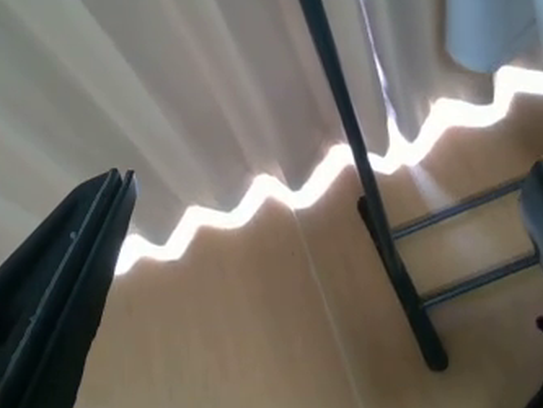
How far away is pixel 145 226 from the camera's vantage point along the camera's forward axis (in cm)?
114.1

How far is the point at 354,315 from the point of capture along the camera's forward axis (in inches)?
40.63

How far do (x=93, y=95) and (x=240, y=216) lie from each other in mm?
488

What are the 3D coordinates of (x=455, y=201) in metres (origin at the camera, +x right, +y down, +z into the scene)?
(0.378, -0.006, 1.075)

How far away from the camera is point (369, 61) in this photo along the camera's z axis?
0.87 metres

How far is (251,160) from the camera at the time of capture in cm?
106.0

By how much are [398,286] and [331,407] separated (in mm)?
254

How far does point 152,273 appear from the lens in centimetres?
124.3

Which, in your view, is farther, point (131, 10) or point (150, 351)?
point (150, 351)

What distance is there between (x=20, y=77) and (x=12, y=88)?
0.079 feet

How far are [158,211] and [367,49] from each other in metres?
0.57

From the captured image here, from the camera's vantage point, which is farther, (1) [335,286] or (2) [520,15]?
(1) [335,286]

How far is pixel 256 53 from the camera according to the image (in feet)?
2.73

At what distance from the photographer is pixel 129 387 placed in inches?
44.45

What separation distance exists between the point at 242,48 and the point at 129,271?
0.68 meters

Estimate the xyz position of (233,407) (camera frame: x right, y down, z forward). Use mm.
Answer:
(-71, 393, 1027)

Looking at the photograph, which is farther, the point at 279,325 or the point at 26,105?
the point at 279,325

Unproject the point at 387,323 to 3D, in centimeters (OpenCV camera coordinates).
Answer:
(22.1, 22.7, 100.1)

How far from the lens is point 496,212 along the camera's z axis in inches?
40.86

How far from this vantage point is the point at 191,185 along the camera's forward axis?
104.3 centimetres

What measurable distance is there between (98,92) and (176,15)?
176 mm
